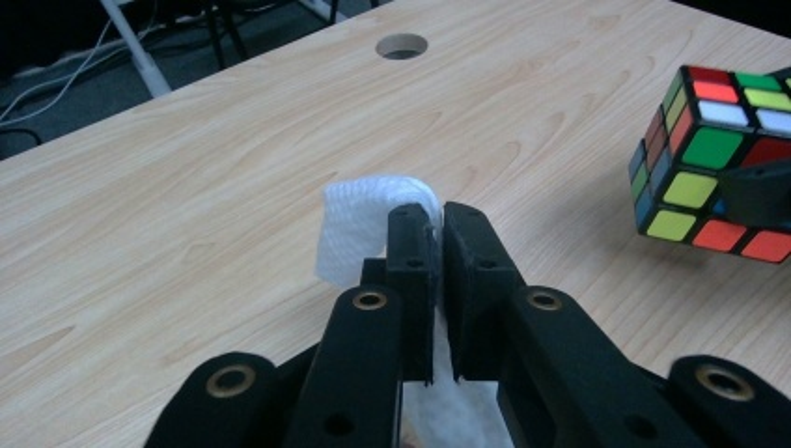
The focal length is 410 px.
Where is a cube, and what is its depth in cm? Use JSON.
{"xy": [717, 133], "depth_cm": 14.2}
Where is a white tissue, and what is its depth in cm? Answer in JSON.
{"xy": [360, 200], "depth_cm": 12.4}
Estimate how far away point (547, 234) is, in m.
0.237
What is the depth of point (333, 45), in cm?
39.3
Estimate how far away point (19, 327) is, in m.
0.224
